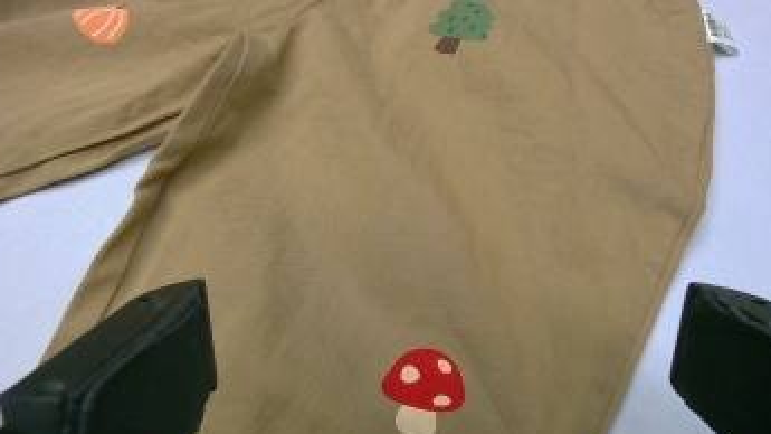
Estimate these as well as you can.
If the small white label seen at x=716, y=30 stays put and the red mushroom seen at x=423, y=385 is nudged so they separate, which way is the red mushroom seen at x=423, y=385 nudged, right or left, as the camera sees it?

left

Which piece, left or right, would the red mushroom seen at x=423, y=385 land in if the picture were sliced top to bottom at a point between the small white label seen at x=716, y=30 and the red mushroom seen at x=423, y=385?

left

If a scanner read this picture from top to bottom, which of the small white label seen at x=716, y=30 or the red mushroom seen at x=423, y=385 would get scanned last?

the red mushroom

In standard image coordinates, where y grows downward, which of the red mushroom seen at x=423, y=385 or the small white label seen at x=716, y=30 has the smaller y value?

the small white label

